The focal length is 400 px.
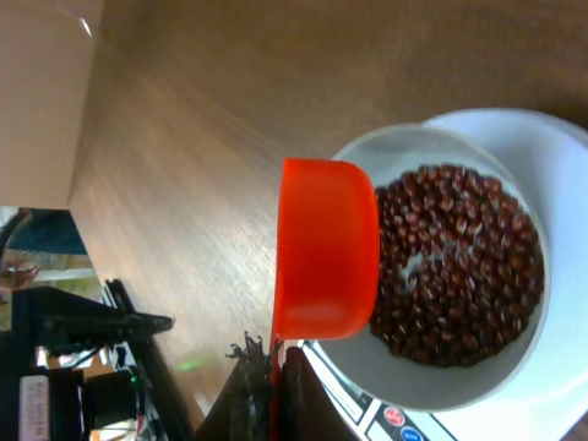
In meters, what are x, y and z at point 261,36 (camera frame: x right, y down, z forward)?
(-0.032, -0.177, 0.380)

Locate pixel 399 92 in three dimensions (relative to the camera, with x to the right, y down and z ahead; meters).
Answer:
(0.071, -0.086, 0.269)

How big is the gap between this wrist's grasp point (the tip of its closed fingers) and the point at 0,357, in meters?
0.109

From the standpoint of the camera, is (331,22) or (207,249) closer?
(331,22)

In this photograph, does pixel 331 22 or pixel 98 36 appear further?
pixel 98 36

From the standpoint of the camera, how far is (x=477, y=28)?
232 millimetres

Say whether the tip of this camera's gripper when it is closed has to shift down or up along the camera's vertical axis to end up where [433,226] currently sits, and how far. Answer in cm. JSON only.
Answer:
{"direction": "up", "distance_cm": 3.2}

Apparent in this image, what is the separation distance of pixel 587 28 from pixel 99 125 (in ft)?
2.441

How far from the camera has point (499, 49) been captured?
22.4 cm

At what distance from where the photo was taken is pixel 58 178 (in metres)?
0.872

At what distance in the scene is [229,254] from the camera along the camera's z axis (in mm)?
409

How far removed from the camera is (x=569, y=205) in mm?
163

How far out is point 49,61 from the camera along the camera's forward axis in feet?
2.435

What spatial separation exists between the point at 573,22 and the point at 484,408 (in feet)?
0.644

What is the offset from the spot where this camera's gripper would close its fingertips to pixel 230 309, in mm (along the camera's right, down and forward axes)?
(-62, 57, 312)

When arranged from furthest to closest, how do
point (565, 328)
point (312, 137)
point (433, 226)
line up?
point (312, 137) > point (433, 226) > point (565, 328)

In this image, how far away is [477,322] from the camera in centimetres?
18.1

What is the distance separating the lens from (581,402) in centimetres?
17.5

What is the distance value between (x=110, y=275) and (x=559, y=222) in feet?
2.171

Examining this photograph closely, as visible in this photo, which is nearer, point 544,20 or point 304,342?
point 544,20

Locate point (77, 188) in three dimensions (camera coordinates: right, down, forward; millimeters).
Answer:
(-465, -69, 834)

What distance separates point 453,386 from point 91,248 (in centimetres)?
74.3

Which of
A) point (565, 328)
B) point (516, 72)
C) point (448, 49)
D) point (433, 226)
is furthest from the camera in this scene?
point (448, 49)

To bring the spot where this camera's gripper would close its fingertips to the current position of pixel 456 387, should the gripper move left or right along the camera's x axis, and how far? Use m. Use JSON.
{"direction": "right", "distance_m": 0.070}

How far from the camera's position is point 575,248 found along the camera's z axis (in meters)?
0.162

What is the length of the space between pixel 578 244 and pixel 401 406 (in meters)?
0.097

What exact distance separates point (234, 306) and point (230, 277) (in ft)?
0.098
